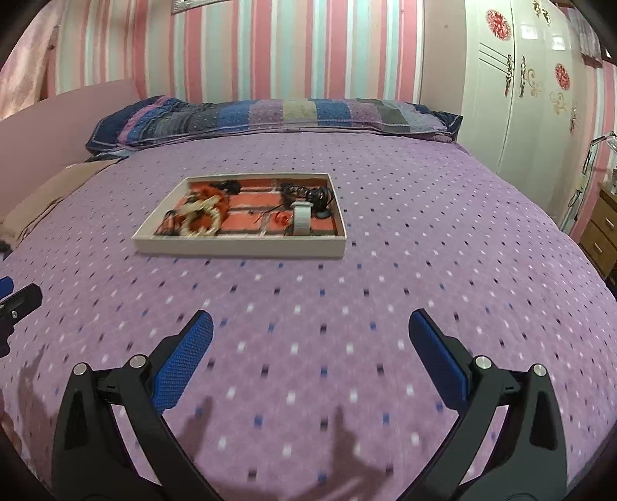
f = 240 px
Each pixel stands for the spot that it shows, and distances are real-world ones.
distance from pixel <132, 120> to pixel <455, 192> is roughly 66.1 inches
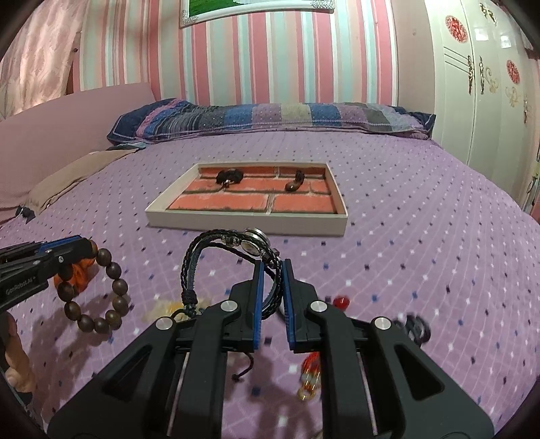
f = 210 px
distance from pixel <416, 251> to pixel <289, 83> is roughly 65.1 inches
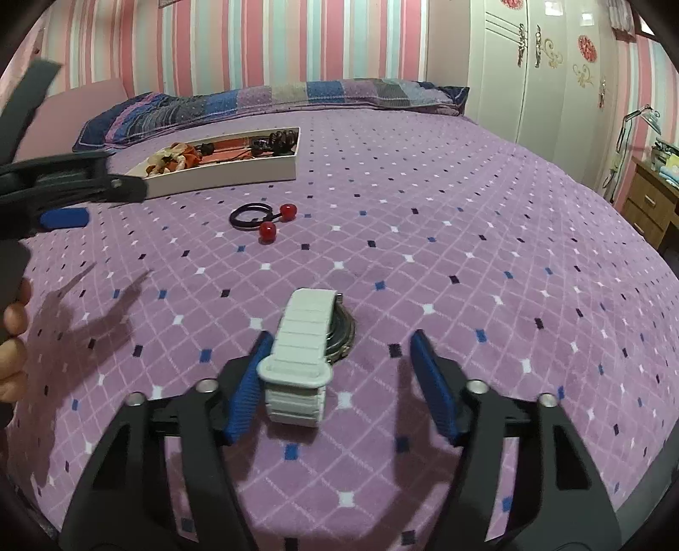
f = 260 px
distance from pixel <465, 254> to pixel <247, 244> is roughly 7.1 inches
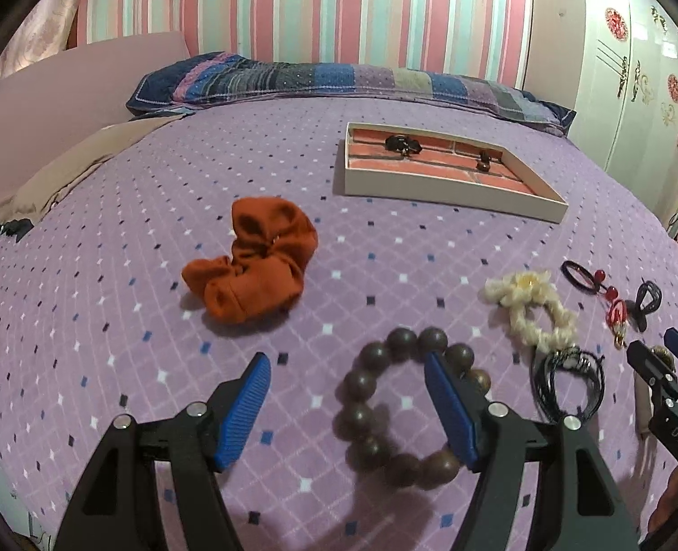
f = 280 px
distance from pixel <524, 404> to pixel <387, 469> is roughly 3.9 inches
